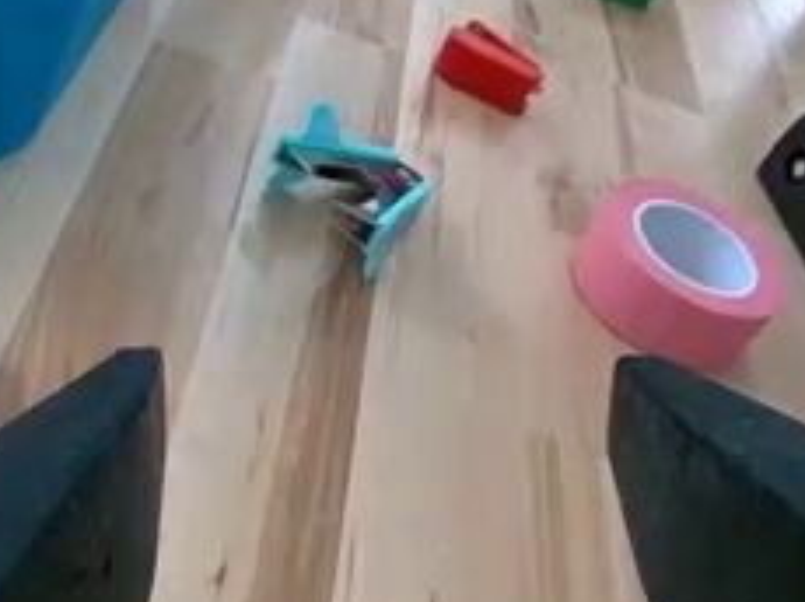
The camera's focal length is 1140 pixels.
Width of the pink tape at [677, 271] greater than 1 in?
Yep
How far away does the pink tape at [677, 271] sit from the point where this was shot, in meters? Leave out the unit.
0.359
